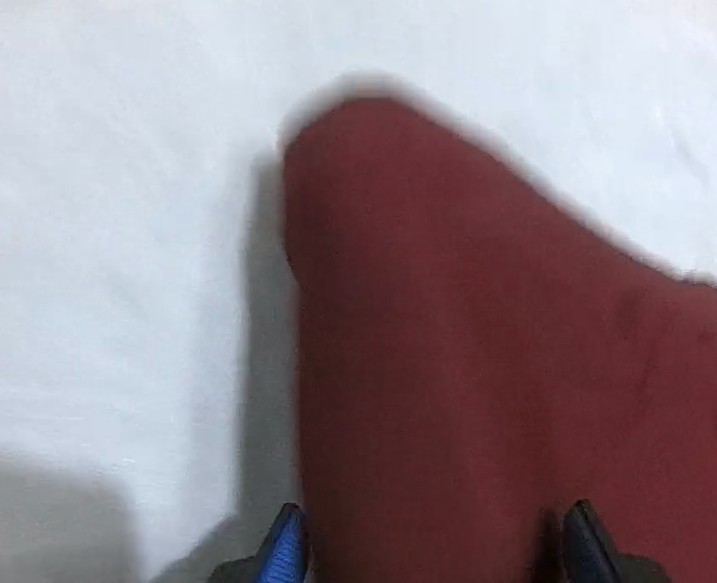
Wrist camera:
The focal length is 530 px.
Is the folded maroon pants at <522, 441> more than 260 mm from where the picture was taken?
no
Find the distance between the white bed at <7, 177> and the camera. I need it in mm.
149 mm
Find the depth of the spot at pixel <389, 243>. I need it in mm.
141 mm
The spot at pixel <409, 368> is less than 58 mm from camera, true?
no
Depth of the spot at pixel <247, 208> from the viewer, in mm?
182 mm
